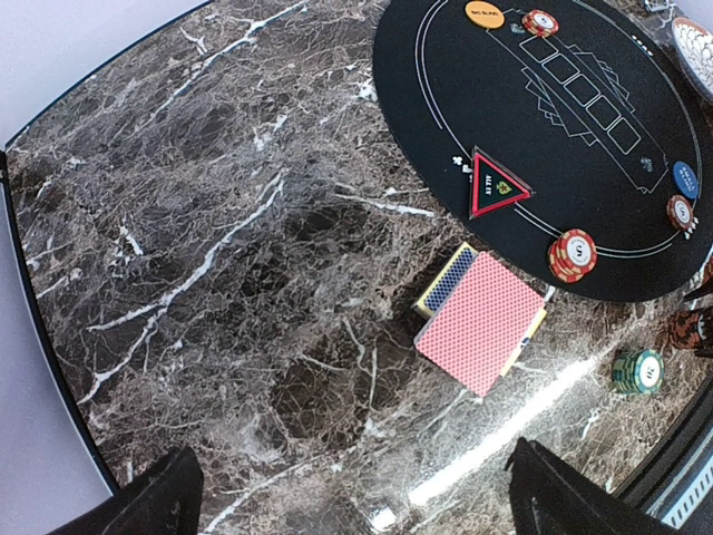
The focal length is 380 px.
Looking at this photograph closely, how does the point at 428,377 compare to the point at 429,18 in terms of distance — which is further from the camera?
the point at 429,18

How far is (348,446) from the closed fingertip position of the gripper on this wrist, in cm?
20.3

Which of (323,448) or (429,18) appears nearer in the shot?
(323,448)

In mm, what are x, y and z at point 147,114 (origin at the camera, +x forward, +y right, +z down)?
(343, -210, -163)

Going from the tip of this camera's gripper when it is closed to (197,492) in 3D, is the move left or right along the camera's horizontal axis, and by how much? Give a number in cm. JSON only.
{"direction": "left", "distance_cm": 4.4}

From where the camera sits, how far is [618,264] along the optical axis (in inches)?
11.97

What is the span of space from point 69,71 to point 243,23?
237mm

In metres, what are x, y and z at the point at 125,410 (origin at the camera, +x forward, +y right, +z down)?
(0.281, -0.194, 0.124)

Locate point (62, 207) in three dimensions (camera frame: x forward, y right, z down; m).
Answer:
(0.322, -0.298, -0.064)

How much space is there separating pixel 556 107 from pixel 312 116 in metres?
0.258

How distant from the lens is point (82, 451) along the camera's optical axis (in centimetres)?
27.9

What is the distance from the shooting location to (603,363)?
286 mm

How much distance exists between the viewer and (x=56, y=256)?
311 millimetres

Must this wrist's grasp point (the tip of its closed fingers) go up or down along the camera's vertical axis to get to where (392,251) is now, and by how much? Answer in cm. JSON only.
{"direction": "up", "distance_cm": 6.8}

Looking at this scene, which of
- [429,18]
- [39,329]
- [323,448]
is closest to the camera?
[323,448]

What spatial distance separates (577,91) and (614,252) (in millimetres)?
189

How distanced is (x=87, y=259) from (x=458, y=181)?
13.96 inches

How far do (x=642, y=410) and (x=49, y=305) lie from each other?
1.937 feet

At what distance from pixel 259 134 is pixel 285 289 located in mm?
148

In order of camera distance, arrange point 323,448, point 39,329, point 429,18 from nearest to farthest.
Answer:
1. point 323,448
2. point 39,329
3. point 429,18

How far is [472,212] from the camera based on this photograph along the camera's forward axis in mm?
311

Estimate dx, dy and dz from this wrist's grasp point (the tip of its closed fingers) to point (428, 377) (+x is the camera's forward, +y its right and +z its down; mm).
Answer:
(196, 62, 31)

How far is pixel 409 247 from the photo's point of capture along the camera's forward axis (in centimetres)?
31.0

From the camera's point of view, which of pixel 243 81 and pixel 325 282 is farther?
pixel 243 81

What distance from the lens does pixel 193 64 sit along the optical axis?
0.357 m

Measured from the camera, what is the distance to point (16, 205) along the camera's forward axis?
0.324 m

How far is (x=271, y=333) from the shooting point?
0.296 meters
